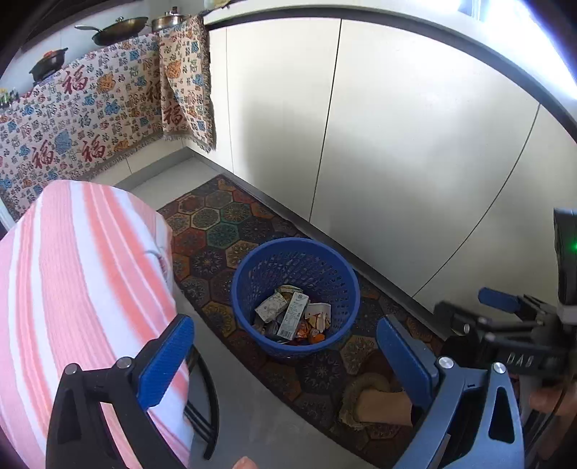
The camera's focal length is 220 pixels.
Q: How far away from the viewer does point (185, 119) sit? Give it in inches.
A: 33.2 inches
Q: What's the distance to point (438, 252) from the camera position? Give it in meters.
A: 0.437 meters
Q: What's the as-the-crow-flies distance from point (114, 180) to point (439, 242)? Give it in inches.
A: 51.3 inches
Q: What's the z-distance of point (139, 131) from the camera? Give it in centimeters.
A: 76.0 centimeters
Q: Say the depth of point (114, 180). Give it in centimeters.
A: 81.5 centimeters
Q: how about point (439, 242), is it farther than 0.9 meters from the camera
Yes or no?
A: no
